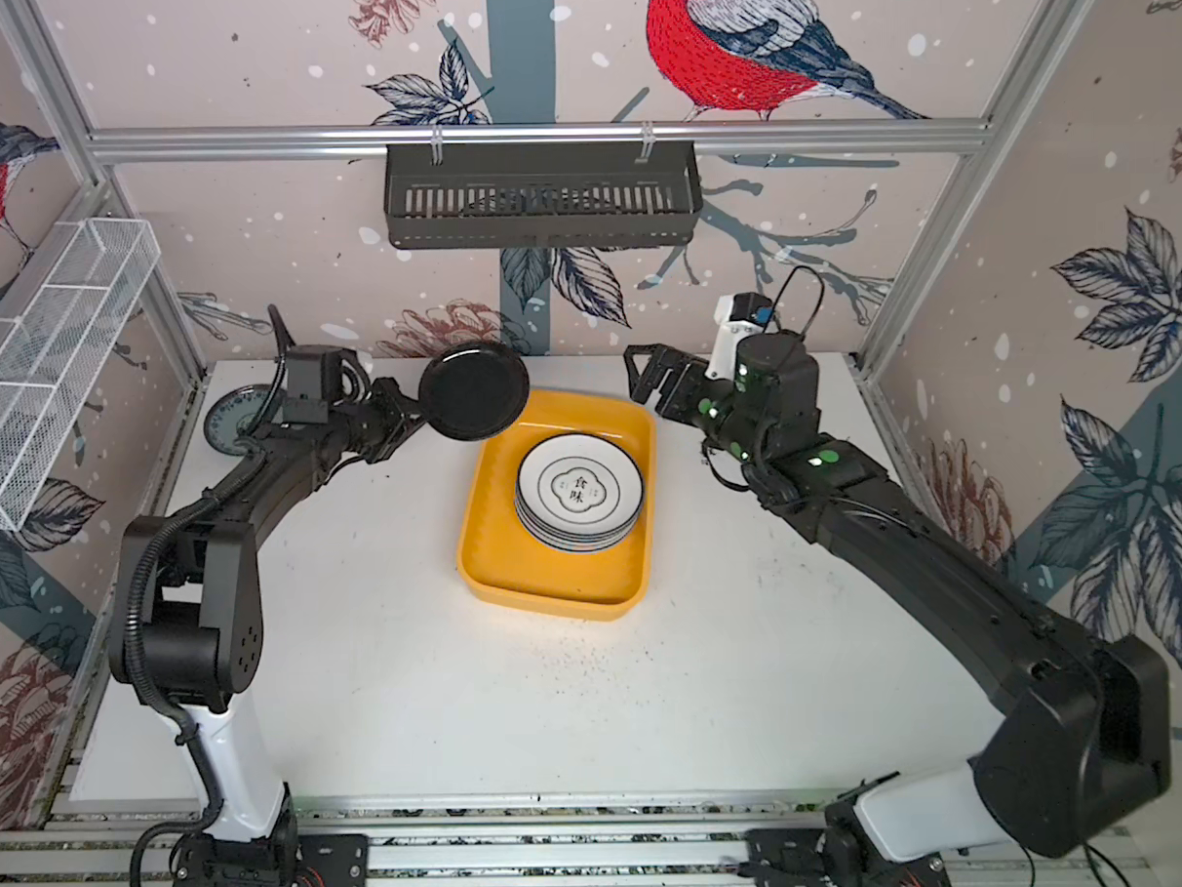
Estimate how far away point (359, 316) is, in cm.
120.1
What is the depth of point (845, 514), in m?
0.55
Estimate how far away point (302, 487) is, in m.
0.69
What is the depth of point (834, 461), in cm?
58.9
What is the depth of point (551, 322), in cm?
121.3
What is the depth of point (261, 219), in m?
1.06
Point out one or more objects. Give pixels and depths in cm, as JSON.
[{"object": "black hanging wire basket", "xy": [645, 192], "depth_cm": 95.3}]
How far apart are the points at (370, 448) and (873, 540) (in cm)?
53.2
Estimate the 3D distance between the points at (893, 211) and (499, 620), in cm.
82.5
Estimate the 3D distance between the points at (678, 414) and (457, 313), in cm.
56.2
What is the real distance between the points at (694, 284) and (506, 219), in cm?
33.5
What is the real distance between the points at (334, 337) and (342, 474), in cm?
48.1
